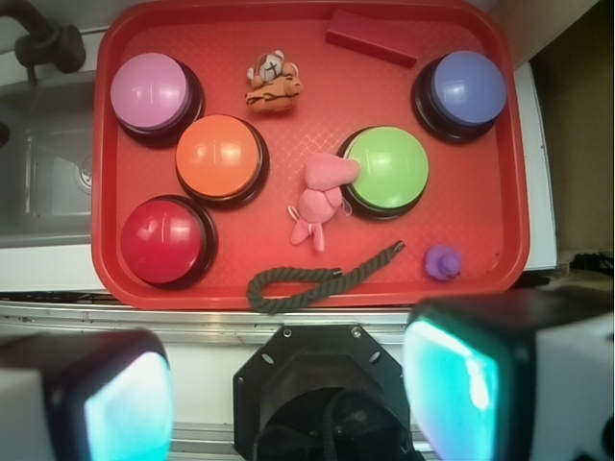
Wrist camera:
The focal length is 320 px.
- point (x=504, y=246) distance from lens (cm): 30
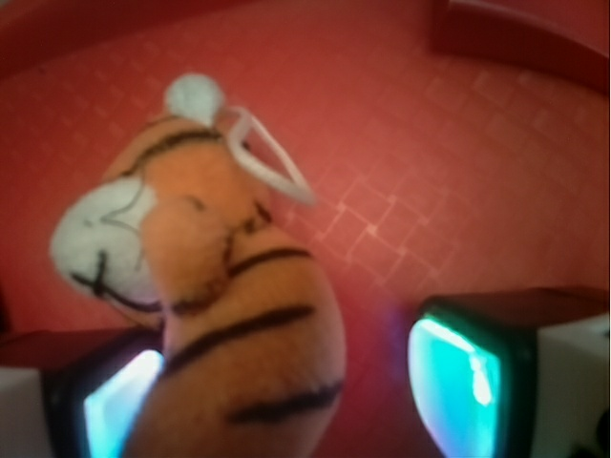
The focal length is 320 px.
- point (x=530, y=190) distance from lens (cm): 7
